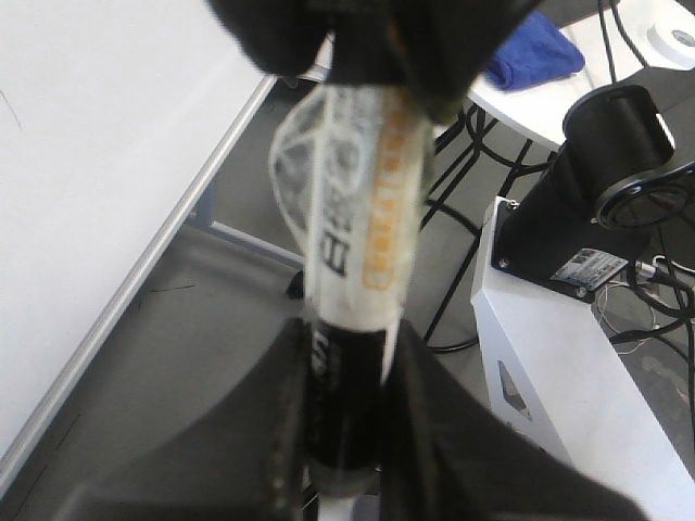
**Question:** Please verify whether the lens is less than 85 cm from the surface at <677, 483>. Write 1 for yes and 0 for no.
**Answer:** 1

**Question:** Are the camera and the surface at <502, 453> more than 20 cm apart? Write 1 for yes and 0 for no.
**Answer:** 0

**Question:** How far off is the surface at <294, 332> from whoever took this picture? Report lengths in centimetres. Just the number.
**Answer:** 11

**Question:** How far off is the surface at <36, 90> from whoever took this picture? Report lengths in centimetres. Just the number.
**Answer:** 35

**Question:** Camera distance of the surface at <352, 88>? Report lengths in centimetres. Just the number.
**Answer:** 7

**Question:** Estimate depth: the surface at <87, 437>. Report lengths in centimetres. Just the number.
**Answer:** 100

